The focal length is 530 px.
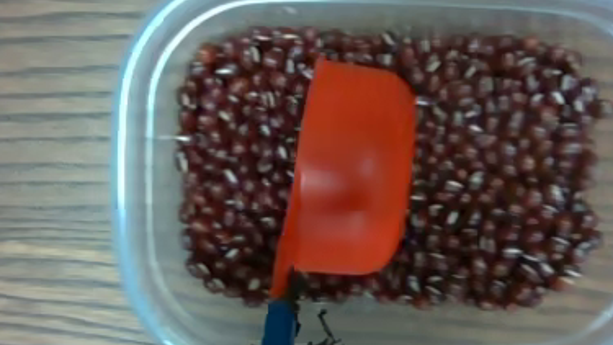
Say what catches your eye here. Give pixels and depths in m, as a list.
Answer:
- orange scoop (345, 175): 0.137 m

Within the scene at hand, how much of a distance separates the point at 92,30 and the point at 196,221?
9.2cm

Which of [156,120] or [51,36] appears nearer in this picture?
[156,120]

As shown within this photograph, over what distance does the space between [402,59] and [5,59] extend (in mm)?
152

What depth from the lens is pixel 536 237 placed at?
7.00 inches

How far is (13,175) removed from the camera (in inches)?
8.21

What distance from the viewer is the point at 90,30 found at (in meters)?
0.205

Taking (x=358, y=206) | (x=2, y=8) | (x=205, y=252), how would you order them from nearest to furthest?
1. (x=358, y=206)
2. (x=205, y=252)
3. (x=2, y=8)

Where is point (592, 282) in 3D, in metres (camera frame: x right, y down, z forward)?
(0.120, 0.046, 0.224)

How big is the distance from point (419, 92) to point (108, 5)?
0.403 feet

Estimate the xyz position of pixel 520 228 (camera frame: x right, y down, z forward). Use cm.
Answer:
(7.2, 1.9, 17.9)

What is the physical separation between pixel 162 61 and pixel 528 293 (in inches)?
5.40

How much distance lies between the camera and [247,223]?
175 millimetres

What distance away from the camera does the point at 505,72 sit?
0.570ft

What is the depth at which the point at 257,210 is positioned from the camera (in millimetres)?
176

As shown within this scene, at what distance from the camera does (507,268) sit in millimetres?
180

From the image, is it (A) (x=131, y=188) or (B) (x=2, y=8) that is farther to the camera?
(B) (x=2, y=8)

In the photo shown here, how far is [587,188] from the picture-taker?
0.175m
